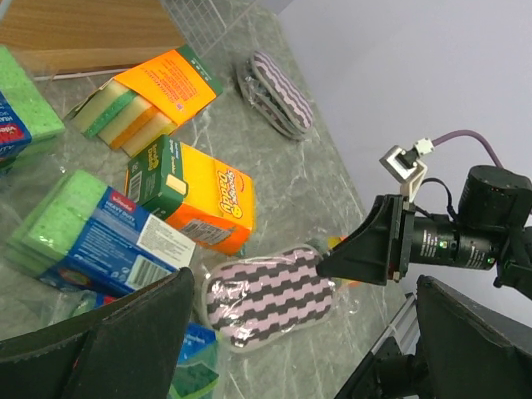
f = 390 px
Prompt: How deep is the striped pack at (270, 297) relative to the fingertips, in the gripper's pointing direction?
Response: Approx. 0.134m.

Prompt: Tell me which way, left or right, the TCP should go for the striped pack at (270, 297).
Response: Left.

